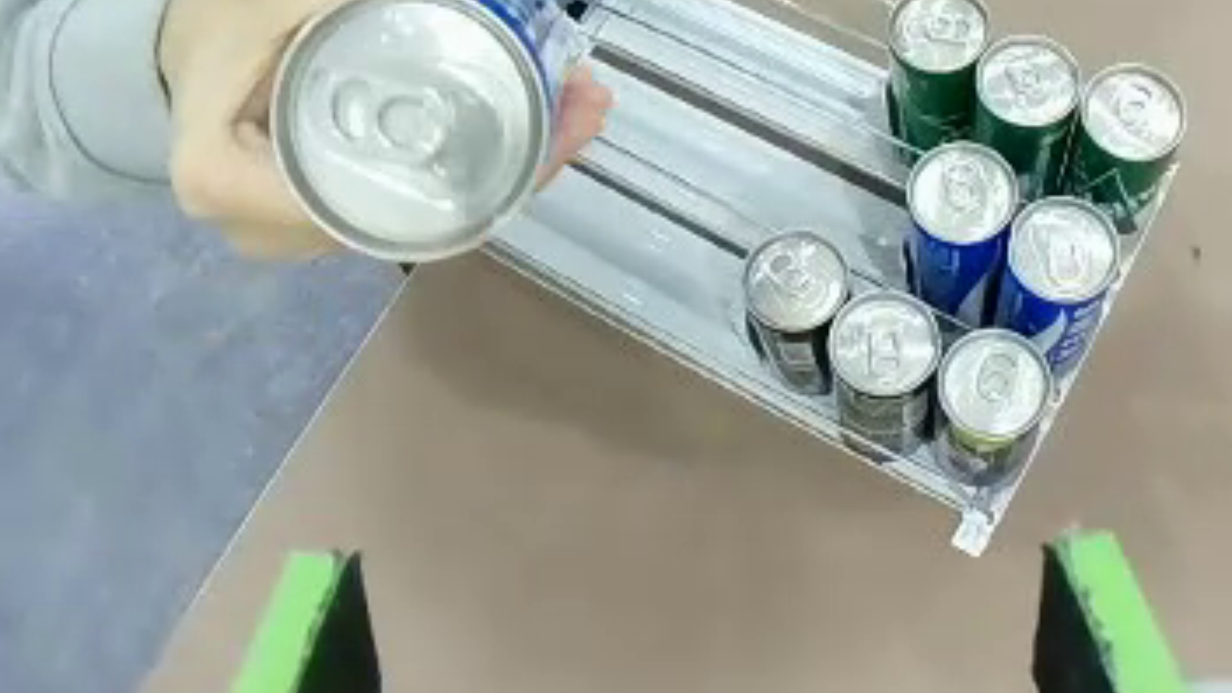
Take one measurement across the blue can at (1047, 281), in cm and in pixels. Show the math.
Real size ≈ 4.6 cm
Edges: (1007, 268), (1103, 300)
Size in the image = sqrt((1103 - 1007)^2 + (300 - 268)^2) = 101 px
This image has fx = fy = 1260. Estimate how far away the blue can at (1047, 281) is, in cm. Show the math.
Distance from the camera = focal length * real size / size in the image = 1260 * 4.6 / 101 = 57.4 cm
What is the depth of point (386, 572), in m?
0.68
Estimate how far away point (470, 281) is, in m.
0.75
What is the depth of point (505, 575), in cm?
67.1
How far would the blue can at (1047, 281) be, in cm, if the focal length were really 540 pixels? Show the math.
Distance from the camera = focal length * real size / size in the image = 540 * 4.6 / 101 = 24.6 cm
